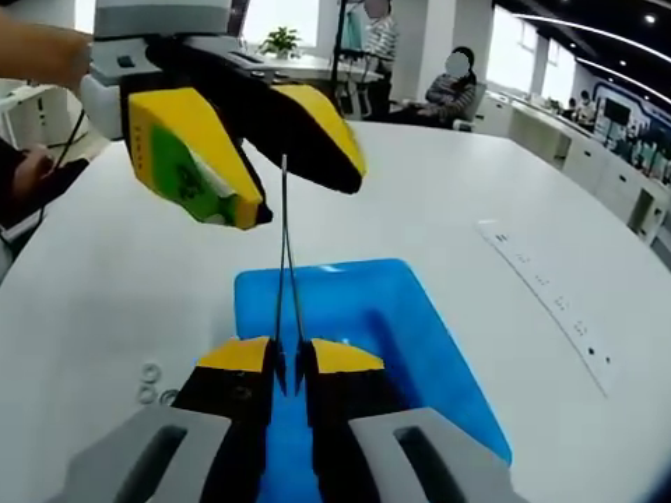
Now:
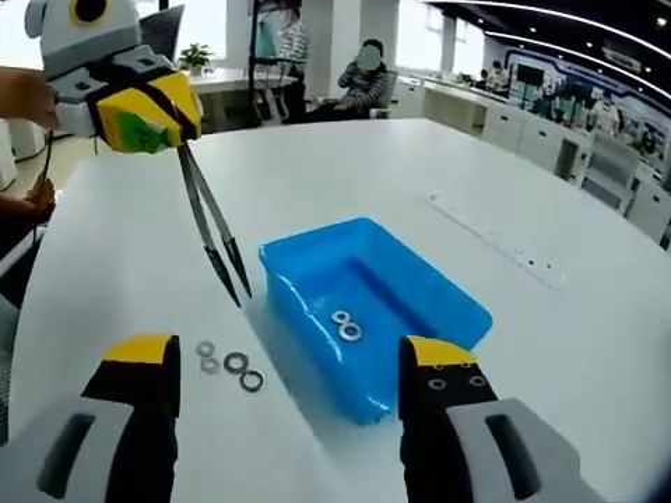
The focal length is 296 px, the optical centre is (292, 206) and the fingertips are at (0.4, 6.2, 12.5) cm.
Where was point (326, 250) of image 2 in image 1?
[339, 293]
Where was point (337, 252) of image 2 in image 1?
[356, 299]
